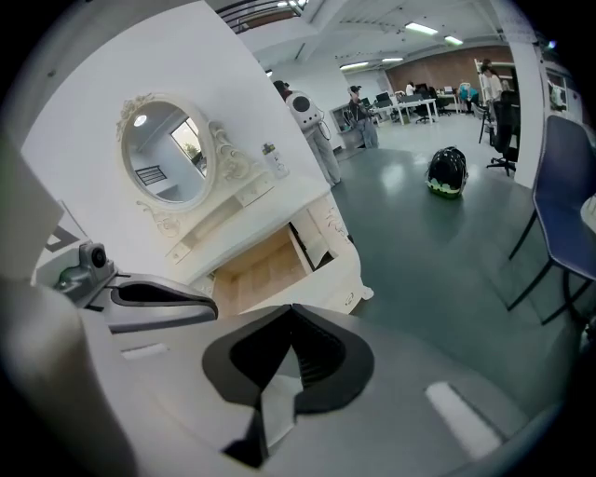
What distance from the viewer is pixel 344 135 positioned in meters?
2.967

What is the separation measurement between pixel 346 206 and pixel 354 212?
0.162 meters

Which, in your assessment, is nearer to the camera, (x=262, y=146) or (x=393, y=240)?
(x=262, y=146)

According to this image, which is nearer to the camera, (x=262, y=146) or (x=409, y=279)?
(x=262, y=146)

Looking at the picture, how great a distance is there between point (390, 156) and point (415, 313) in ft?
7.477

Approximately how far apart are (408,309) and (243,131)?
4.018ft

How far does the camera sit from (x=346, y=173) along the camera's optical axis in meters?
2.041

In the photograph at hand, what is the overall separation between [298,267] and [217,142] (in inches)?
25.76

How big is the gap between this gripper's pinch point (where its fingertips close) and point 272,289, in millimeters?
298

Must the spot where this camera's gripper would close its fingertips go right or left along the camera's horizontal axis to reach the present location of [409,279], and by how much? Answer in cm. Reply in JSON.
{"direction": "right", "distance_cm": 67.9}

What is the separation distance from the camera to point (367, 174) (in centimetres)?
174.0

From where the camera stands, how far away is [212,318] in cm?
9.4

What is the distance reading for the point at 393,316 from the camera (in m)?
0.602

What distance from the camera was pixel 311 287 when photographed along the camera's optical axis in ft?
0.695

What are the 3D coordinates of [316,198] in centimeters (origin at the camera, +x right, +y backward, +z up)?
(5.3, -36.1, 9.9)

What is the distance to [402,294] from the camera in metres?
0.649

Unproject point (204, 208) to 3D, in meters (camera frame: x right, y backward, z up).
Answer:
(-0.480, -0.654, 0.147)

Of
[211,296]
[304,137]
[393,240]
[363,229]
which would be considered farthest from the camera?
[363,229]

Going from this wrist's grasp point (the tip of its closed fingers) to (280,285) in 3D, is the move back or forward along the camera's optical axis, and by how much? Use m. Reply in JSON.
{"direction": "forward", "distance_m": 0.269}

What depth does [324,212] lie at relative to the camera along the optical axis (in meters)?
0.413

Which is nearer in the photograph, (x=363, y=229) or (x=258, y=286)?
(x=258, y=286)

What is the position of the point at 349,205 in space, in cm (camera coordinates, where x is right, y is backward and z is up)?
(58.7, -146.1, 33.7)

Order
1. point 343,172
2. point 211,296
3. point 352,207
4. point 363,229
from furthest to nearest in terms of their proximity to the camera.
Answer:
1. point 343,172
2. point 352,207
3. point 363,229
4. point 211,296

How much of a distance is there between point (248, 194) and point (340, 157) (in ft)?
9.493

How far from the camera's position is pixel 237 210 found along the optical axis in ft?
2.112

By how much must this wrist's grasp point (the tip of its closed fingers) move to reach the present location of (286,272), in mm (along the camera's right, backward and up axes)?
(-21, -293, -52)

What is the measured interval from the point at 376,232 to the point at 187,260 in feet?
4.166
